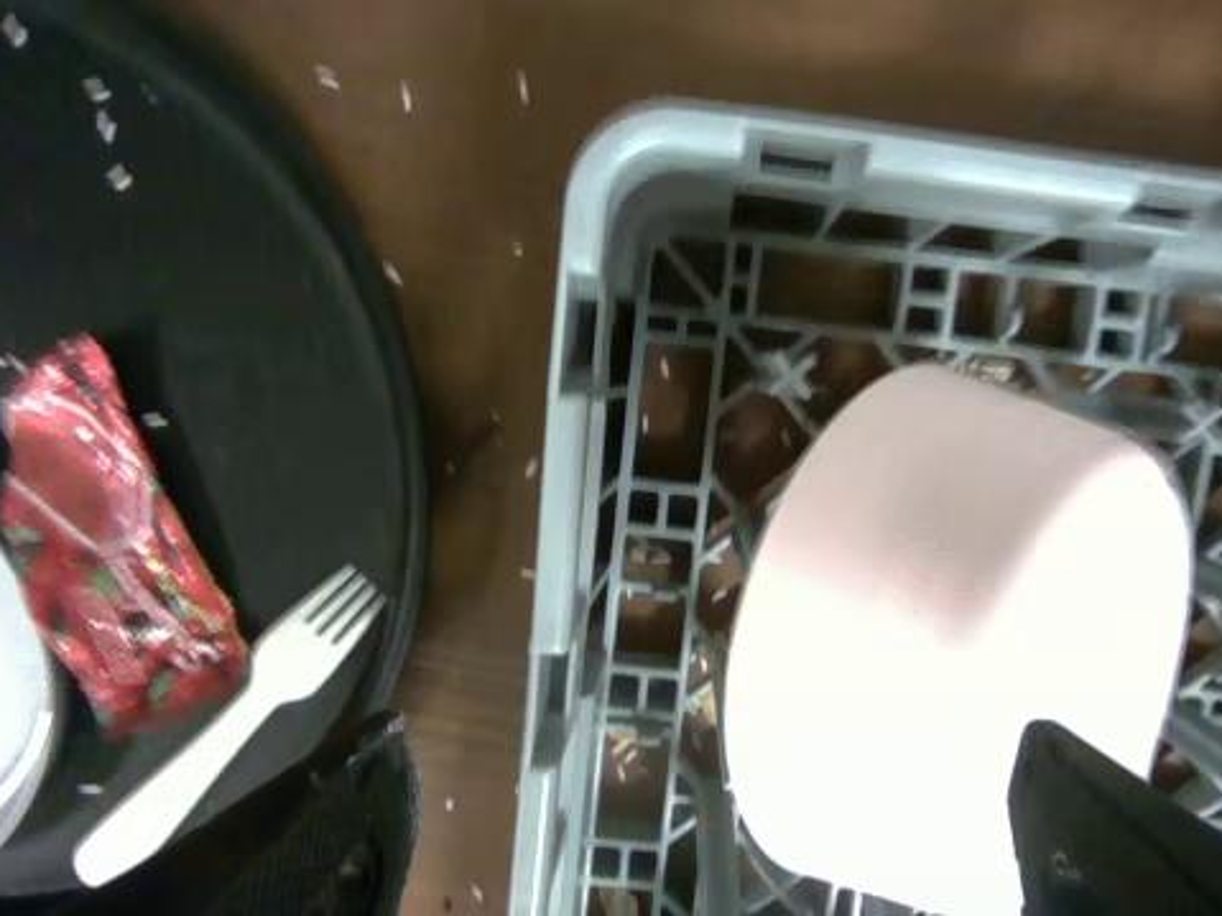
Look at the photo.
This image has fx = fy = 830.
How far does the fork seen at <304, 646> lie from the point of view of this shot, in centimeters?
Its depth is about 29.9 cm.
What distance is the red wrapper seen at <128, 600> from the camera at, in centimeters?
Maybe 29.2 cm.
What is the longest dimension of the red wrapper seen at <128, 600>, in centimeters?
Maybe 12.9 cm.
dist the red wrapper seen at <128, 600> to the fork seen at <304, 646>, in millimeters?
About 63 mm, straight-line.
